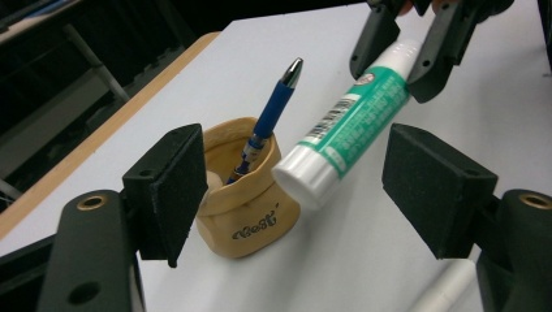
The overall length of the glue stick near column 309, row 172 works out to 0.084 metres.
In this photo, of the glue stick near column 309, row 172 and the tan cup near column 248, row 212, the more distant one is the tan cup.
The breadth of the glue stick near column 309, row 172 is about 0.022 metres.
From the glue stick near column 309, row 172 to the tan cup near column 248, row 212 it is 0.086 metres.
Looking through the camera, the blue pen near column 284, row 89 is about 0.166 metres away.
